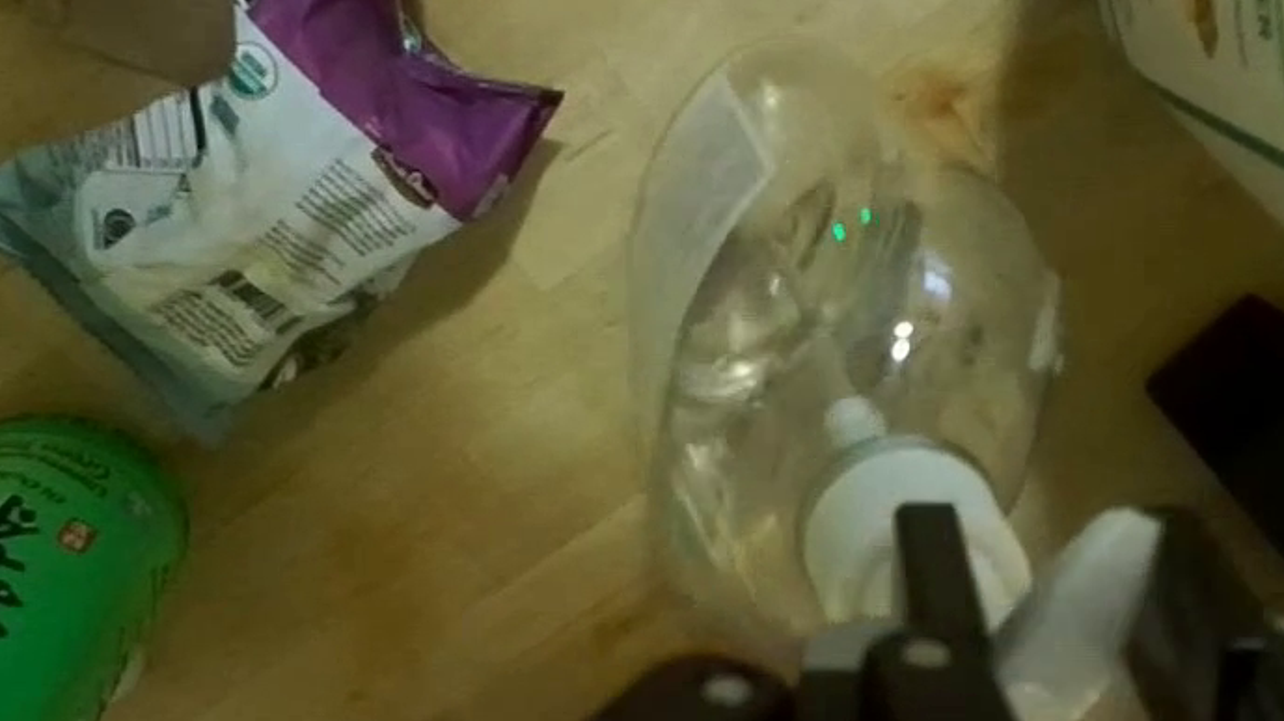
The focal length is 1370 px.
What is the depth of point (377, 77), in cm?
32.8
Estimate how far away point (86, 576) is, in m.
0.339
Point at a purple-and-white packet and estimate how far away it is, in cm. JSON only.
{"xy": [228, 217], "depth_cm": 31.8}
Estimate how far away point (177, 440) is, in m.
0.404
